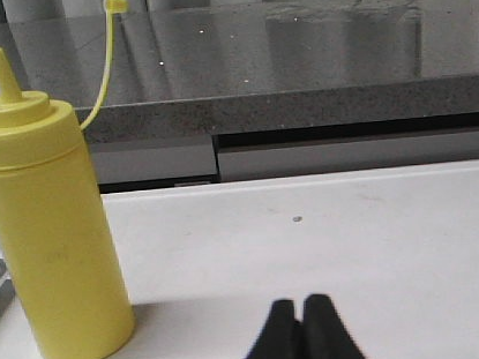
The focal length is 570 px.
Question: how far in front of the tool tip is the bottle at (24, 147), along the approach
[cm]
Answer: 19.2 cm.

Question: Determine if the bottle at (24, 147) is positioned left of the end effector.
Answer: Yes.

